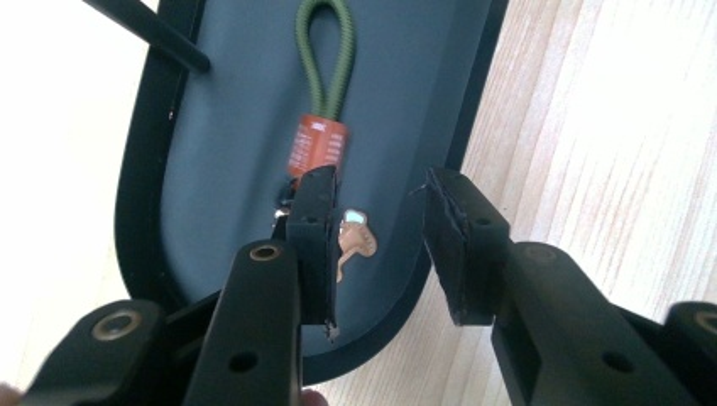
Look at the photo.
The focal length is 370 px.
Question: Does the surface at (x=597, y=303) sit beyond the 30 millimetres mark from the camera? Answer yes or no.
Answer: yes

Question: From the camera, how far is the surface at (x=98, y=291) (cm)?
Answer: around 20.7 centimetres

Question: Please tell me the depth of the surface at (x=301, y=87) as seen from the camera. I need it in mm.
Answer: around 197 millimetres

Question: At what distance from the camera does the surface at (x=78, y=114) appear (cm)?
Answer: around 20.0 centimetres

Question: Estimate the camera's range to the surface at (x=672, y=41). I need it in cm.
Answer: around 19.3 centimetres

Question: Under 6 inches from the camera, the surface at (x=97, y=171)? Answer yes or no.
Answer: no

